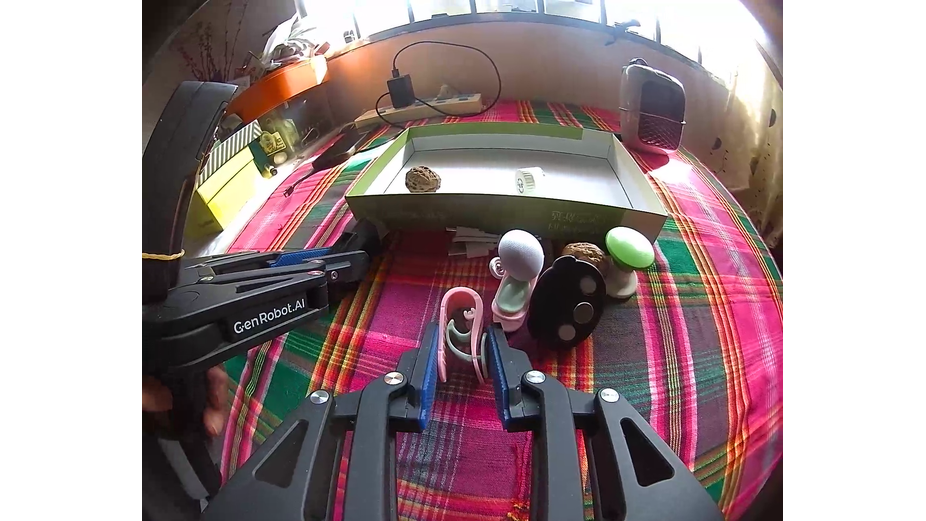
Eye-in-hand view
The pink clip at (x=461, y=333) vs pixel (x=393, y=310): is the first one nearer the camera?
yes
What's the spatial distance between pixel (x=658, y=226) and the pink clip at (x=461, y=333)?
6.0 inches
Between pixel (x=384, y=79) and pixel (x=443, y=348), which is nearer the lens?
pixel (x=443, y=348)
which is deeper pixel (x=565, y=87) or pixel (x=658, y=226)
pixel (x=565, y=87)
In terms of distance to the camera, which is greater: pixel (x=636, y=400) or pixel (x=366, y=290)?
pixel (x=366, y=290)
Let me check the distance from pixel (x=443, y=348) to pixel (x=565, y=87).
22.2 inches
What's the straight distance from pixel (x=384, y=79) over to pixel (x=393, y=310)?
22.5 inches
